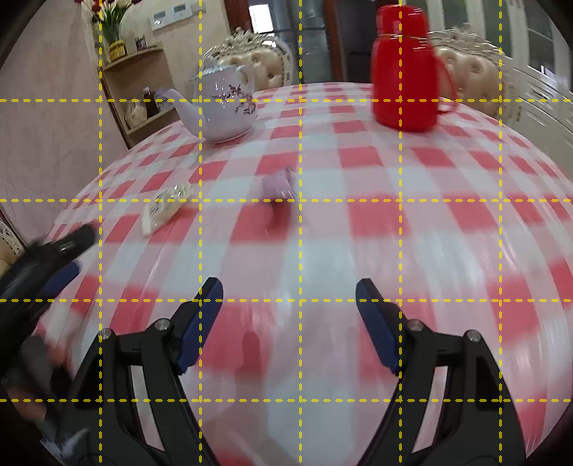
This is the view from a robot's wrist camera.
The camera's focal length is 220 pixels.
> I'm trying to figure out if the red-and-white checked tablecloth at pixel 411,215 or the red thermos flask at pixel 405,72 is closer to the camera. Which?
The red-and-white checked tablecloth
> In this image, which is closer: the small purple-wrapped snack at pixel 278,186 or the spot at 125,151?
The small purple-wrapped snack at pixel 278,186
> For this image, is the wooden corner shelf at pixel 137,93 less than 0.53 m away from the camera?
No
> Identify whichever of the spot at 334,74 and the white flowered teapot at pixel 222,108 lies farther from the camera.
The spot at 334,74
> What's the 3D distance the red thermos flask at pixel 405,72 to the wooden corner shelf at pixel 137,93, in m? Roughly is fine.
1.15 m
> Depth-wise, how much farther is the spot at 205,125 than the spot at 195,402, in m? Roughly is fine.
0.24 m
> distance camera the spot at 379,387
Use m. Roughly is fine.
0.09 m
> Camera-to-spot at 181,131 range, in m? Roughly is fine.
0.53 m
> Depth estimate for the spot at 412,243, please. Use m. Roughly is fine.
0.16 m
